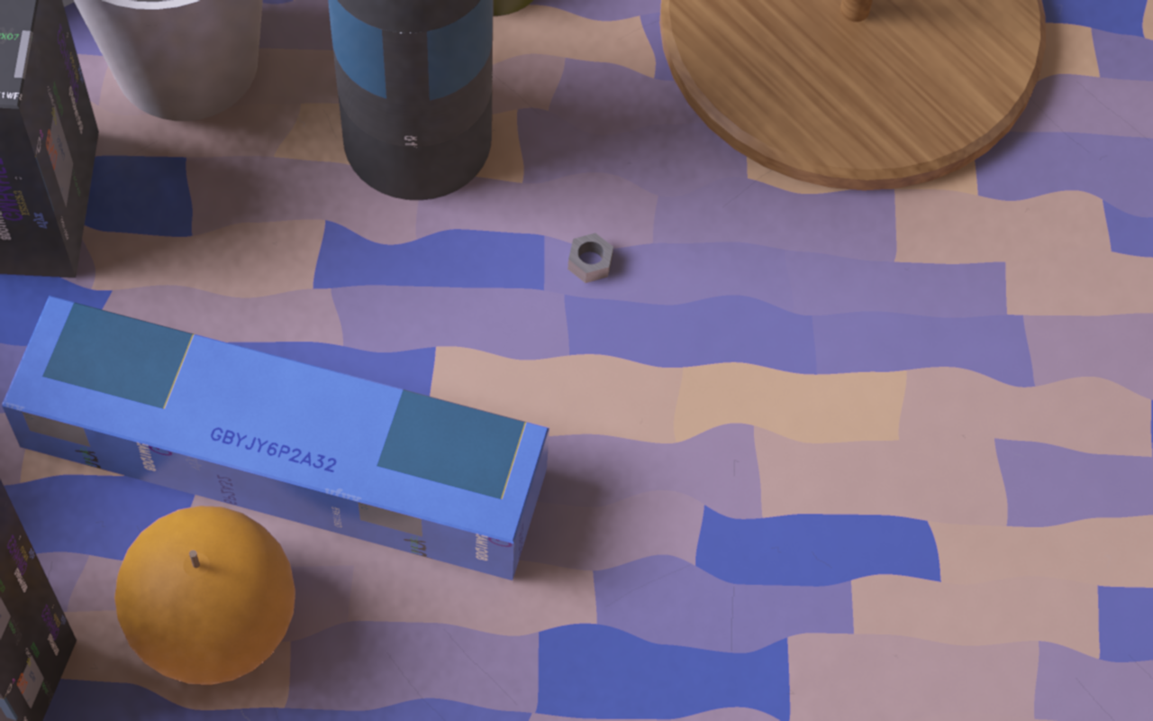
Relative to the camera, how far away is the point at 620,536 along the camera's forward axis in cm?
83.2

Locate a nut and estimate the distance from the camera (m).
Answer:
[590, 246], 0.882 m

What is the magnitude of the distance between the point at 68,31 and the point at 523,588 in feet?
0.874

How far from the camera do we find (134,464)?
2.697ft

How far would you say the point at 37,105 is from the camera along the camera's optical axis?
2.595 feet

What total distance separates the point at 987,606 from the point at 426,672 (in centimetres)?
20.6

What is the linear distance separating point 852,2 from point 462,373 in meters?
0.222

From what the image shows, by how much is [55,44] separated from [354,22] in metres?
0.112

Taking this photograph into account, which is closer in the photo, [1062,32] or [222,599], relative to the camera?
[222,599]

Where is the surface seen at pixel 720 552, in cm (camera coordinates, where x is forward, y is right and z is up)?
(83.1, 5.3, -7.1)

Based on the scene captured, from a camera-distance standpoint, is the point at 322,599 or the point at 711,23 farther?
the point at 711,23

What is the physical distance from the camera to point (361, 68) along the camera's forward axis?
2.692 feet

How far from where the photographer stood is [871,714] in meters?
0.805

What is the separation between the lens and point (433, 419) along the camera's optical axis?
0.809 m

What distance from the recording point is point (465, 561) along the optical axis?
0.817 metres

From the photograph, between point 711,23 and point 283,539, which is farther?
point 711,23

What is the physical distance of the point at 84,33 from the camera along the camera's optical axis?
36.34 inches

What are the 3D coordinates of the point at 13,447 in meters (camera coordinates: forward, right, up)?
(0.839, -0.210, -0.032)
